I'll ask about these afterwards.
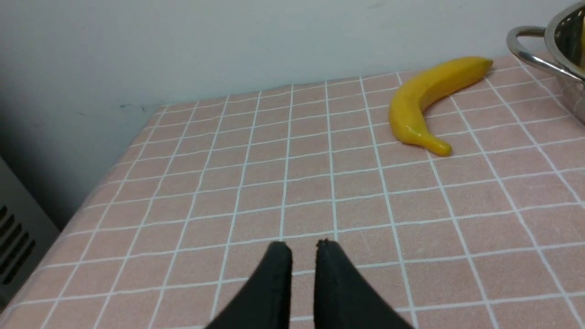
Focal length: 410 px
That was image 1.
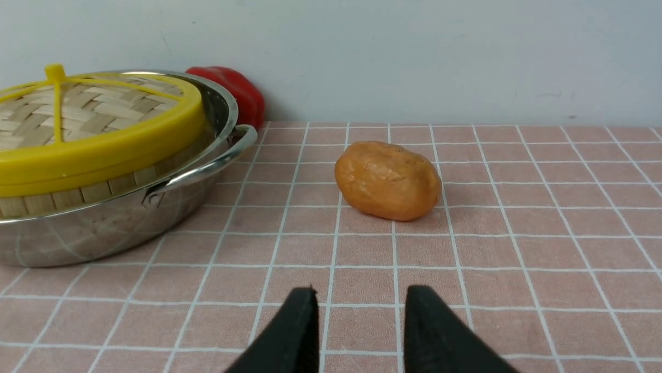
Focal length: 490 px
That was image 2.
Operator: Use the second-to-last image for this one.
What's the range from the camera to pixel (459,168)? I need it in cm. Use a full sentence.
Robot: Relative to the camera, pixel (459,168) sits at a depth of 37.6 cm.
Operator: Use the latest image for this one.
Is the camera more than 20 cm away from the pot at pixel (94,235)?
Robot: Yes.
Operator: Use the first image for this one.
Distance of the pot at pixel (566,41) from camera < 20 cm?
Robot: No.
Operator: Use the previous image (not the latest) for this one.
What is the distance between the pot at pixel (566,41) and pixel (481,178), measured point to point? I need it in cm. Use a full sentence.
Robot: A string stretched from the pot at pixel (566,41) to pixel (481,178) would measure 18.1 cm.
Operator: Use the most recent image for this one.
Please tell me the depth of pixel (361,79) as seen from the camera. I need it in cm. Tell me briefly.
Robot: Pixel (361,79) is at a depth of 58.6 cm.
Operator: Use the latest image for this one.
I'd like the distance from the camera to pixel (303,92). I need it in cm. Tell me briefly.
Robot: The camera depth at pixel (303,92) is 60.5 cm.
